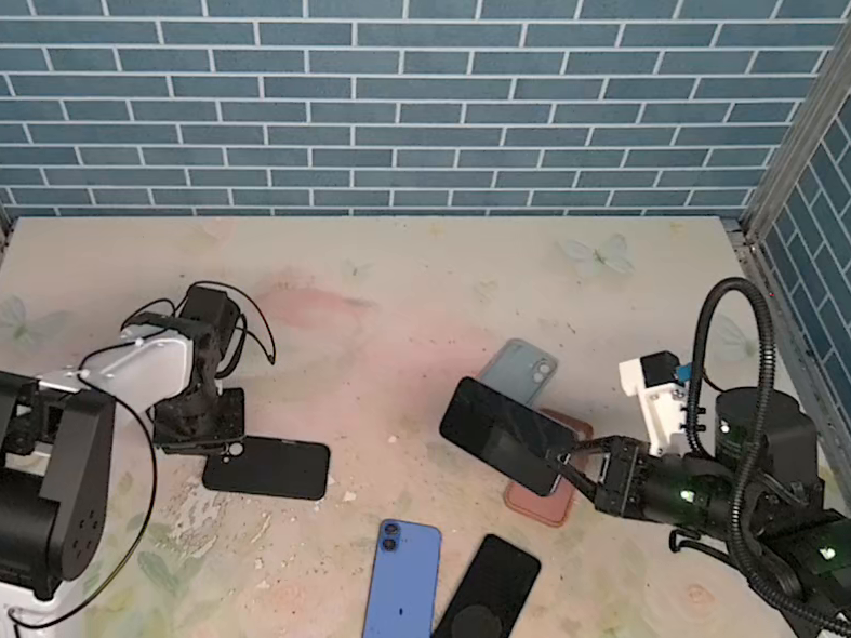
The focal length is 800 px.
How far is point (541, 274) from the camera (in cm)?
119.5
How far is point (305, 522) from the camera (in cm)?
92.8
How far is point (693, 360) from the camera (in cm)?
67.2
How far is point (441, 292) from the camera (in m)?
1.16
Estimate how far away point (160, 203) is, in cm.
124.7
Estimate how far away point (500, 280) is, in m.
1.17
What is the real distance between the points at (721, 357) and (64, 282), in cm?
93.7
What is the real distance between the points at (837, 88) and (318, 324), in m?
0.77
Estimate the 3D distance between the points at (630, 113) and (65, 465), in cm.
90.7
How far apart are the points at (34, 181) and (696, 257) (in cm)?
102.5
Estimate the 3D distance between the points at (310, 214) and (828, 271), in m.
0.75
